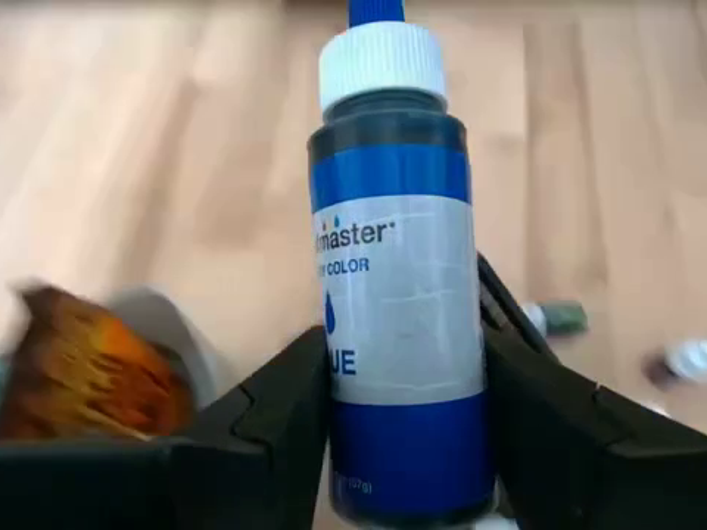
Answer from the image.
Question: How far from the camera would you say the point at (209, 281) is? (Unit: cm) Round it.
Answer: Roughly 32 cm

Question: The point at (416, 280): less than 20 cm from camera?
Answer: Yes

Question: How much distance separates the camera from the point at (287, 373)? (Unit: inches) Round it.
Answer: Roughly 3 in

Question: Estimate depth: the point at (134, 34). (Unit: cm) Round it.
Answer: Roughly 44 cm

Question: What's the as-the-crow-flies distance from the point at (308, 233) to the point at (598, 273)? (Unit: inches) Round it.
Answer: Roughly 7 in

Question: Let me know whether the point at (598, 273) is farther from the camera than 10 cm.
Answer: Yes

